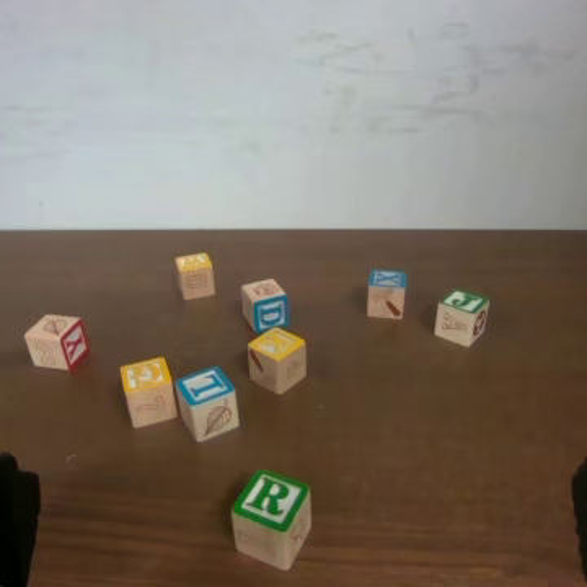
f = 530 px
The green-topped cube at [274, 504] is located 0.176 m from the end effector's fingertips.
